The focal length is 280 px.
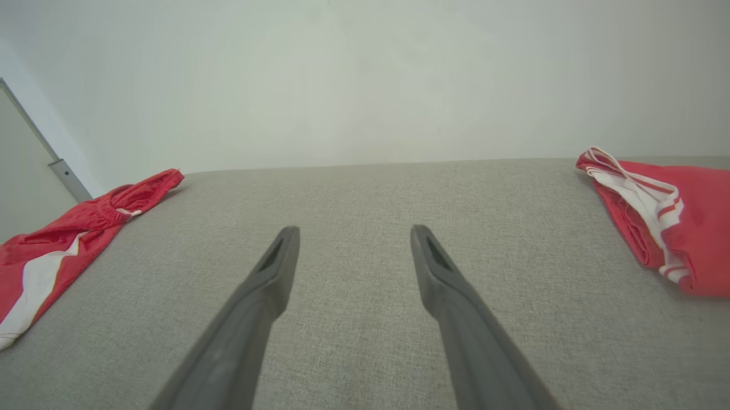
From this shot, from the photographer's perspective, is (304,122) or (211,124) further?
(211,124)

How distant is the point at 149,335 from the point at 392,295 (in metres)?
0.20

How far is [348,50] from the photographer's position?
0.51 metres

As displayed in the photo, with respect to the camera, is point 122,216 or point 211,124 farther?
point 211,124

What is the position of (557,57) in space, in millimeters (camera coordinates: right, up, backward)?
(302, 227, -427)

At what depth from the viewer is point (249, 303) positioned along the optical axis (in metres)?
0.07

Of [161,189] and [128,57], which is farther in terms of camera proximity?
[128,57]

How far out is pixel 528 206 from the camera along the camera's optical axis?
0.27 metres

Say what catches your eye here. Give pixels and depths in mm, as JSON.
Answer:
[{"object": "crumpled garment", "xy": [52, 244], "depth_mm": 339}]

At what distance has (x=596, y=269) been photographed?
0.648 feet

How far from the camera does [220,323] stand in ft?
0.21

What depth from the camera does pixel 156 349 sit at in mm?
208

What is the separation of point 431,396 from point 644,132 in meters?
0.56

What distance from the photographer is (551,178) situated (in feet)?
1.03

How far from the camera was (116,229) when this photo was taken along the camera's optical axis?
0.37m

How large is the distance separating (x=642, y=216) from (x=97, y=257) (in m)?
0.56

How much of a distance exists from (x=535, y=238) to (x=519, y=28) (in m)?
0.36

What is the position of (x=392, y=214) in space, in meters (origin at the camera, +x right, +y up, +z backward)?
(0.029, -0.013, -0.293)
